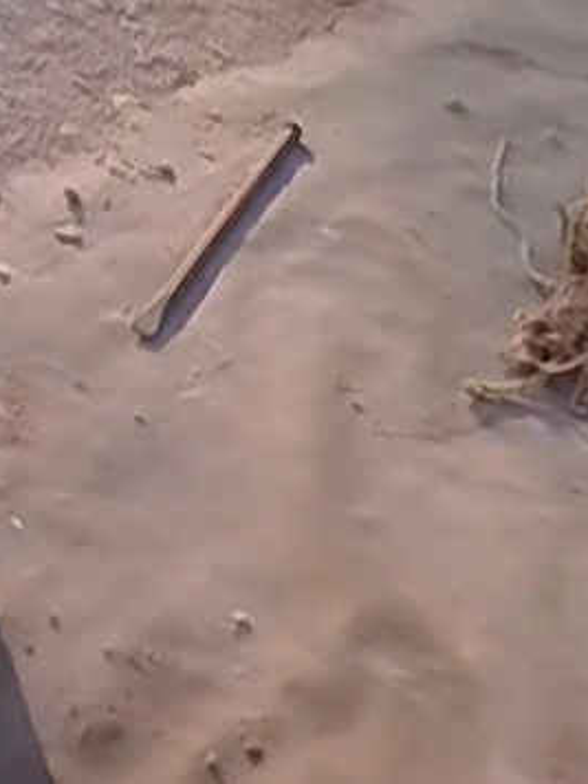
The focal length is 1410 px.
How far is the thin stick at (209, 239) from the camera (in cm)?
117.4
